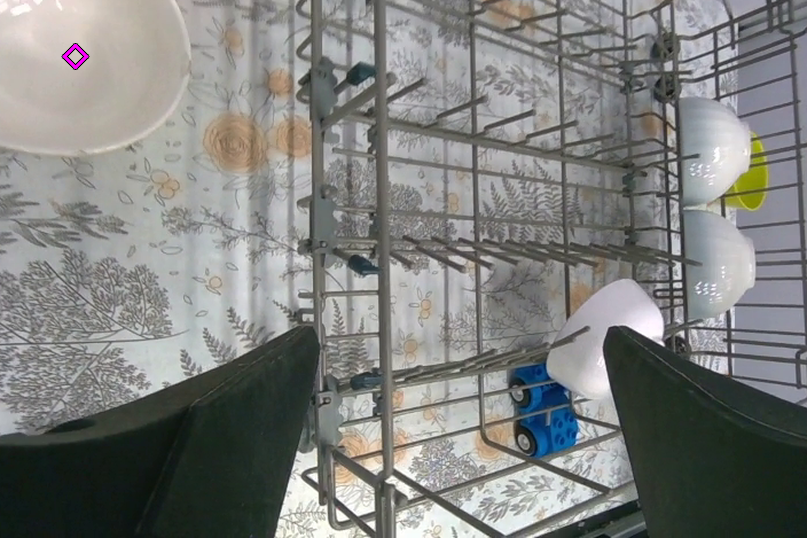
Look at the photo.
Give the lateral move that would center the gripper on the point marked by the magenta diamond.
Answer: Estimate: 8.7 inches to the left.
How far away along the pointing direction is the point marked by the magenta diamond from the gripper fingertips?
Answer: Still 7.3 inches.
